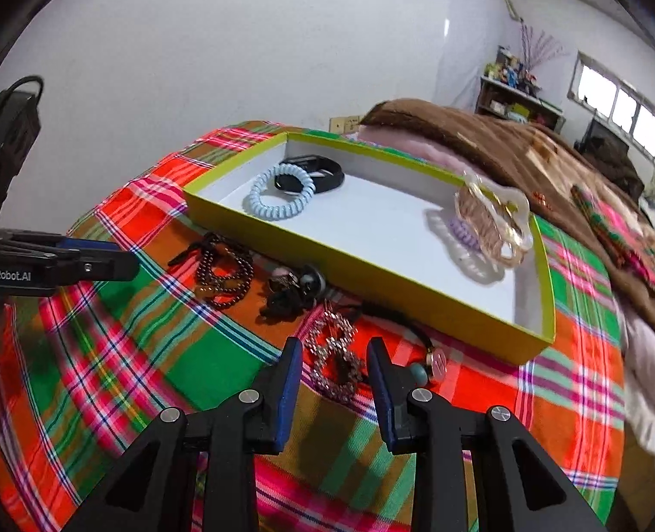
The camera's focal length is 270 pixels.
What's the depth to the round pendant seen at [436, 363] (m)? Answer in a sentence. The round pendant seen at [436, 363] has a depth from the camera of 0.120 meters.
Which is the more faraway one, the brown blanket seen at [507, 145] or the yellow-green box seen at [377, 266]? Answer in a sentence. As for the brown blanket seen at [507, 145] and the yellow-green box seen at [377, 266], the farther away is the brown blanket.
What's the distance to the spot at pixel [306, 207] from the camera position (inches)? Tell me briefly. The spot at pixel [306, 207] sits 8.7 inches from the camera.
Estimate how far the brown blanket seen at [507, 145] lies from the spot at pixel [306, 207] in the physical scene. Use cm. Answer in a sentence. The distance separating the spot at pixel [306, 207] and the brown blanket seen at [507, 145] is roughly 50.5 centimeters.
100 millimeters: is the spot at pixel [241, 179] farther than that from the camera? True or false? True.
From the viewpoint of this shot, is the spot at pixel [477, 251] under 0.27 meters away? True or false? True.
